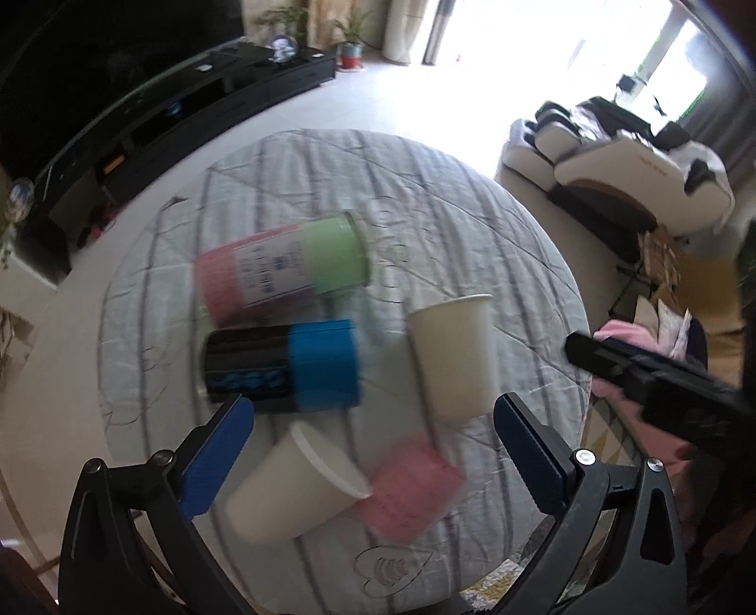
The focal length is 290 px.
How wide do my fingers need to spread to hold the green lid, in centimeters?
roughly 4.5 cm

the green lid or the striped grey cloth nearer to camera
the green lid

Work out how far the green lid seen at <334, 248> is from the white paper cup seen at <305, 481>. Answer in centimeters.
roughly 15.6 cm

